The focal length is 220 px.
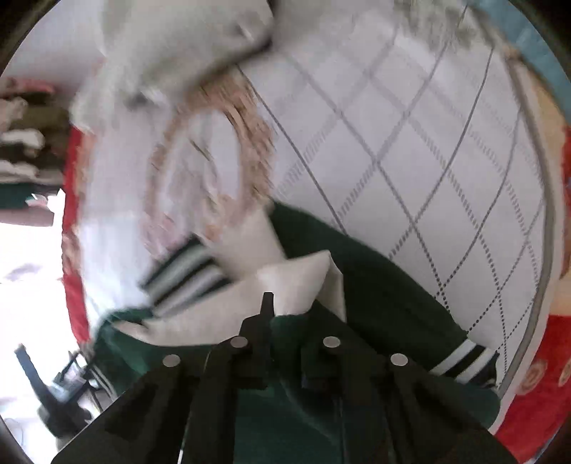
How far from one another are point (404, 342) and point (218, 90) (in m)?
0.317

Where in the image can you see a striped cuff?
[186,271]

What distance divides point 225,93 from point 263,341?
0.850ft

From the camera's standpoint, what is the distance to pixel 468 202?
0.423ft

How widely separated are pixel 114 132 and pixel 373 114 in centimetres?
51.8

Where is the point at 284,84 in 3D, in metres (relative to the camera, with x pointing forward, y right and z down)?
(0.182, -0.001, -0.162)

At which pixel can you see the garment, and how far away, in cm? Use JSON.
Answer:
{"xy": [375, 286], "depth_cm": 14.4}

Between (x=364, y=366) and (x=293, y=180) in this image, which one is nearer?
(x=364, y=366)

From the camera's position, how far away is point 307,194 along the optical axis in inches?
6.87

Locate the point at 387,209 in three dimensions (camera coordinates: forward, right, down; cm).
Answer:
(15.2, 7.7, -2.4)

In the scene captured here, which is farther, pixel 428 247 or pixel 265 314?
pixel 428 247

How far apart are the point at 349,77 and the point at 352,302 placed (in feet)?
0.664

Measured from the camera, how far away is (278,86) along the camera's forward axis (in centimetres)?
18.4

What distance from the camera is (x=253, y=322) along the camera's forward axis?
9.2 centimetres

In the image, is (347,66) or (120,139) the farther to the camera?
(120,139)

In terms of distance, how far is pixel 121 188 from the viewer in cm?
31.4

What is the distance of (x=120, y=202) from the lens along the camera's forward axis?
313mm

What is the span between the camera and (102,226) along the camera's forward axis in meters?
0.345

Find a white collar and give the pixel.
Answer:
[293, 278]

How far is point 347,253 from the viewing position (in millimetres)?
157
